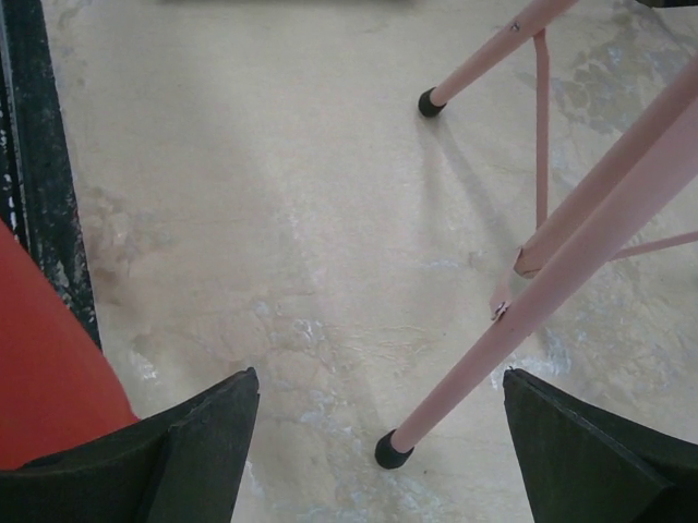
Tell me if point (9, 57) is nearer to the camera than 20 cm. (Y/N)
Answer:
N.
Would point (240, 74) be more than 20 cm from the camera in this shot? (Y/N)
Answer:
Y.
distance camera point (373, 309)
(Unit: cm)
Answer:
32 cm.
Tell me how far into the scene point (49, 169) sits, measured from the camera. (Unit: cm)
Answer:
37 cm.
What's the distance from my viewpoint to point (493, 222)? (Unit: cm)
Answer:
35 cm.
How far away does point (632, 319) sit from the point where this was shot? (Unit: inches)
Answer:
13 in.
